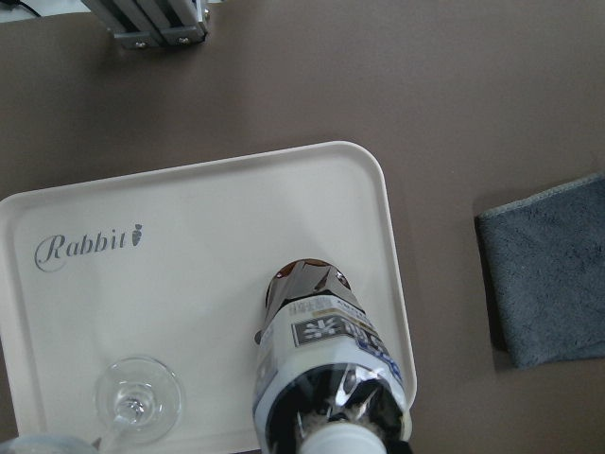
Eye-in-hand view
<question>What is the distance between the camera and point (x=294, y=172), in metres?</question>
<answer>Somewhere near 0.336 metres.</answer>
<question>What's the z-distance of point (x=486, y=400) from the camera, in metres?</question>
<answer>I'd say 0.339 metres.</answer>
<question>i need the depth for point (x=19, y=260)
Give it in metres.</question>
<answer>The depth is 0.337 metres.</answer>
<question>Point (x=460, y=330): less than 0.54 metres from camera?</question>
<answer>yes</answer>
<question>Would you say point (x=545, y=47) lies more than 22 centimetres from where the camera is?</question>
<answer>yes</answer>
